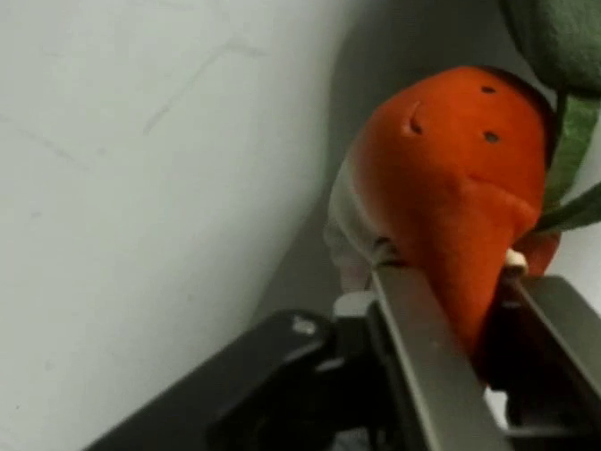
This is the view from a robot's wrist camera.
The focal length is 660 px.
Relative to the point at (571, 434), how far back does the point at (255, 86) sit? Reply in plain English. Compared with the point at (571, 434), the point at (255, 86) is farther from the lens by 9.3 centimeters.
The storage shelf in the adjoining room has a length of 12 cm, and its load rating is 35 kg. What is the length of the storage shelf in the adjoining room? The length of the storage shelf is 12 cm.
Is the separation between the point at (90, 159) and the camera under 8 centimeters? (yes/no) No.
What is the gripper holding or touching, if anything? A red-orange plush toy with dark spots
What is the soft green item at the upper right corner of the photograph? It appears to be part of a green fabric object, possibly a plush toy, with leaf-like pieces beneath it.
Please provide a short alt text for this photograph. A robotic gripper reaches toward soft, colourful objects on a pale surface.
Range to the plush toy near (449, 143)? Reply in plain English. The range from the camera to the plush toy near (449, 143) is 13.2 centimeters.
